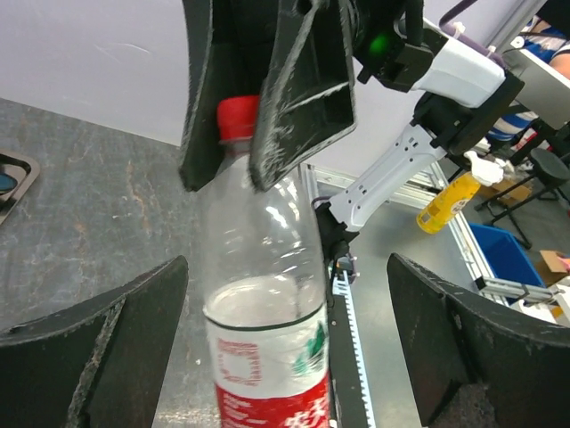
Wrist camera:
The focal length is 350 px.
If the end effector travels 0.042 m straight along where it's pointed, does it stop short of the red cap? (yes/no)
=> Yes.
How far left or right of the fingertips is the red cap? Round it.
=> Left 0.02 m.
